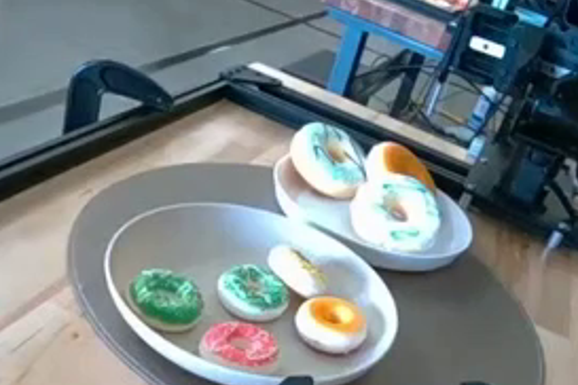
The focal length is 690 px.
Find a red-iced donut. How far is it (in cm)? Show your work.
Position in the image: (242, 345)
Endpoints: (201, 337), (276, 352)
Apparent size = sqrt((276 - 201)^2 + (352 - 337)^2) = 76 px
Physical size ≈ 4.6 cm
Distance = focal length * physical size / apparent size = 690 * 4.6 / 76 = 41.8 cm
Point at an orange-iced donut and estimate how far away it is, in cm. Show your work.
Position in the image: (329, 322)
Endpoints: (295, 325), (365, 325)
Apparent size = 365 - 295 = 70 px
Physical size ≈ 4.7 cm
Distance = focal length * physical size / apparent size = 690 * 4.7 / 70 = 46.3 cm
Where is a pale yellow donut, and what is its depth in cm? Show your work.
Position in the image: (295, 269)
Endpoints: (275, 248), (320, 293)
Apparent size = sqrt((320 - 275)^2 + (293 - 248)^2) = 64 px
Physical size ≈ 4.7 cm
Distance = focal length * physical size / apparent size = 690 * 4.7 / 64 = 50.7 cm
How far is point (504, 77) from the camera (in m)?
0.573
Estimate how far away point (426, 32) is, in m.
1.859
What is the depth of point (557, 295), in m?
0.669
